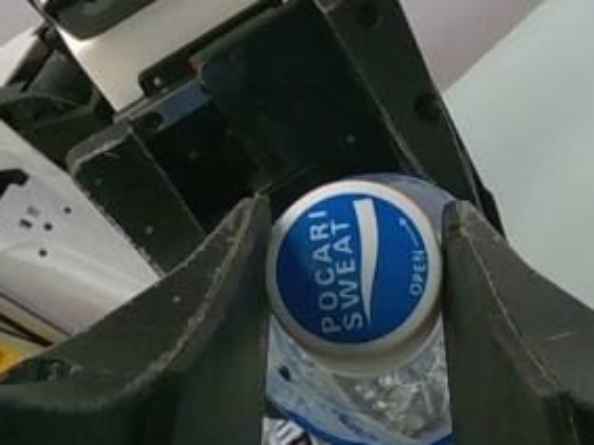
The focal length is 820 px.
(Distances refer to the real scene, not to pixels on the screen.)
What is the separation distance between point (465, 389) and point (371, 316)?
2.0 centimetres

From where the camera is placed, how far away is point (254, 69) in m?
0.230

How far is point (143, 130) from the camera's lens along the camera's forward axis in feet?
0.758

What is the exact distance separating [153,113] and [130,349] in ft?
0.508

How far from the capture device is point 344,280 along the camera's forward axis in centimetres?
13.1

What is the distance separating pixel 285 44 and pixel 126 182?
0.058m

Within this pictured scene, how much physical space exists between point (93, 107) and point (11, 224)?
0.255 meters

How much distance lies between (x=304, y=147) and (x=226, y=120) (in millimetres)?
24

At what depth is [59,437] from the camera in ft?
0.161

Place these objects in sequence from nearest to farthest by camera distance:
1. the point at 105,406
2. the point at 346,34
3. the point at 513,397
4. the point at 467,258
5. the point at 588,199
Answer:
1. the point at 105,406
2. the point at 513,397
3. the point at 467,258
4. the point at 346,34
5. the point at 588,199

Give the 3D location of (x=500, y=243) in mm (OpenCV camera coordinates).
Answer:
(29, 3, 117)

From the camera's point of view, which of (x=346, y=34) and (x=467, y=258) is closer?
(x=467, y=258)

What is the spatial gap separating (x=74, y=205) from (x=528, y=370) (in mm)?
535

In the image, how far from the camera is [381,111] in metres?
0.234

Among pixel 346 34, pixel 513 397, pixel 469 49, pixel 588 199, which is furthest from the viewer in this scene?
pixel 469 49

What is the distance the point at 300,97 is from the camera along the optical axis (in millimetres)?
235

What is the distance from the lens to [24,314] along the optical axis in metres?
0.911

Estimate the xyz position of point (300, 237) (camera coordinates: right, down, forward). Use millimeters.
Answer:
(1, 2, 134)

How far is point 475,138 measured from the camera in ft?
2.621

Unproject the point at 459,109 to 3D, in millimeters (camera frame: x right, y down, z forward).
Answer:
(170, -119, 843)

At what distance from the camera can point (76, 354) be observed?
0.083m

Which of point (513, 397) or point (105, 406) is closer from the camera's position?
point (105, 406)

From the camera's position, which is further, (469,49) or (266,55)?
(469,49)
